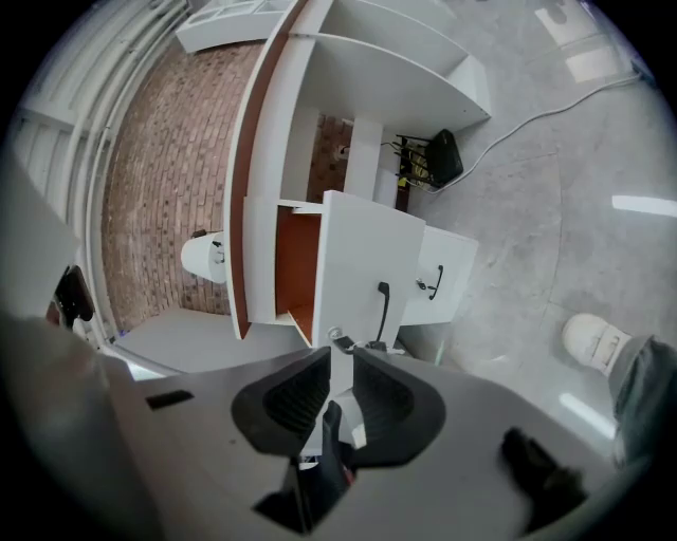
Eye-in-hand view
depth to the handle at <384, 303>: 8 inches
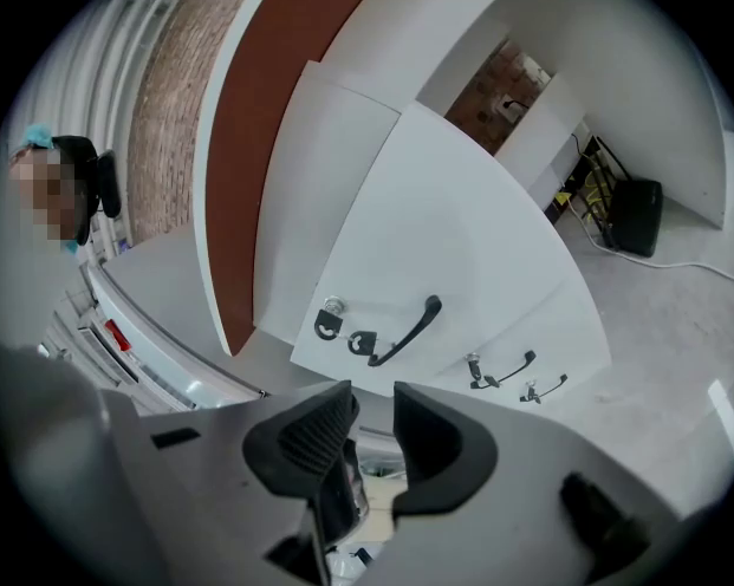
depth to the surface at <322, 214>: 5 inches
